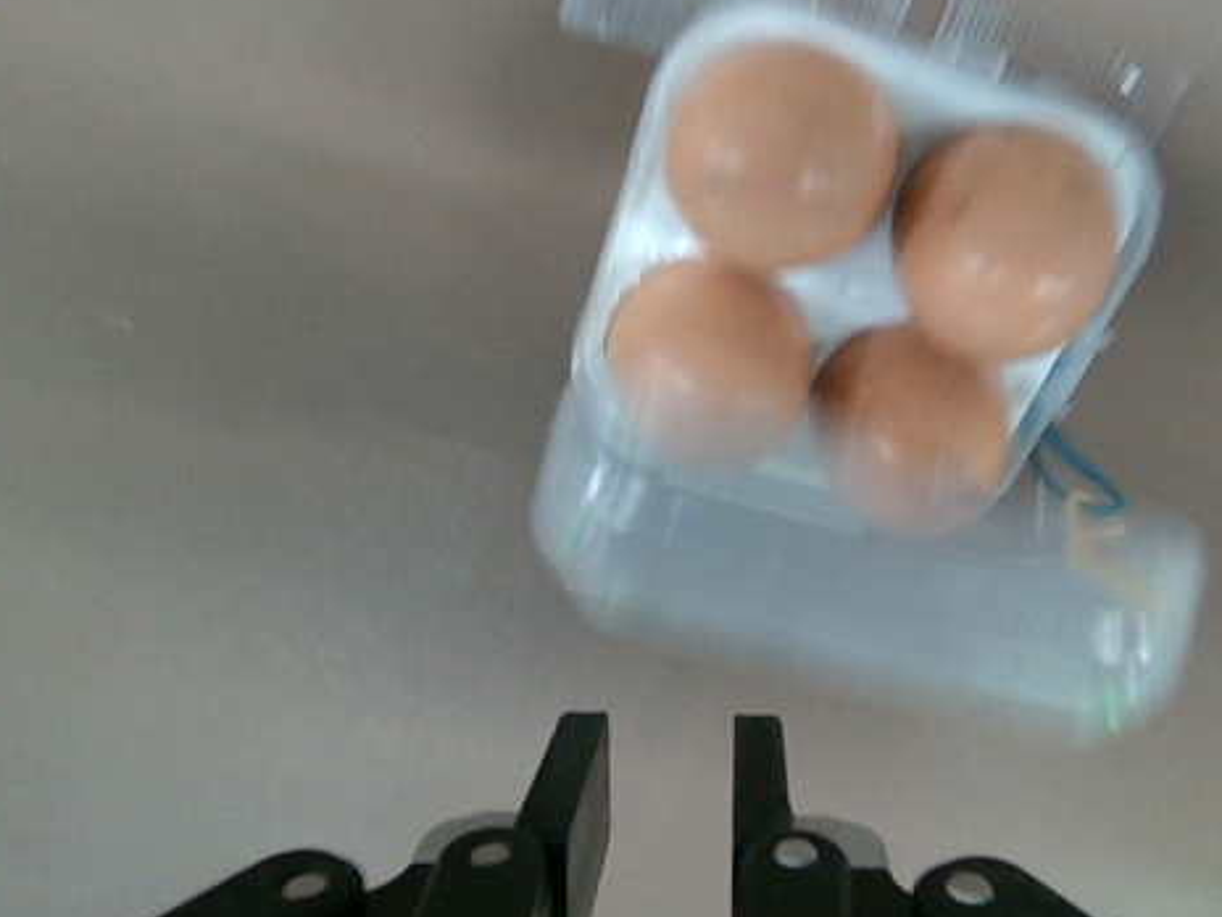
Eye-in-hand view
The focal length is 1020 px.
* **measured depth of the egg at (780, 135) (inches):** 7.0
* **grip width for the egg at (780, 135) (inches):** 1.6
